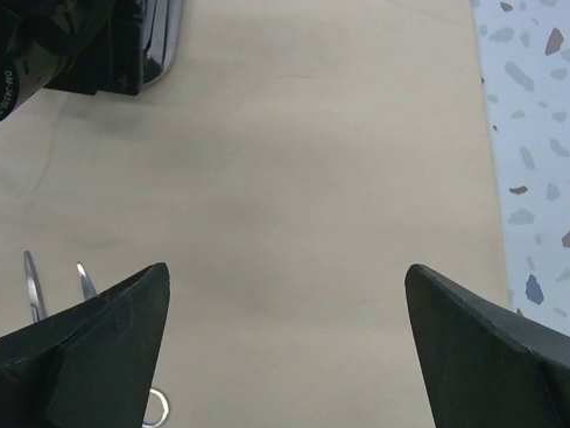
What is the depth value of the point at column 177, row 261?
approx. 349 mm
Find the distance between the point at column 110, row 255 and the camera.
approx. 353 mm
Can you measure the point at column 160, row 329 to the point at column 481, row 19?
approx. 377 mm
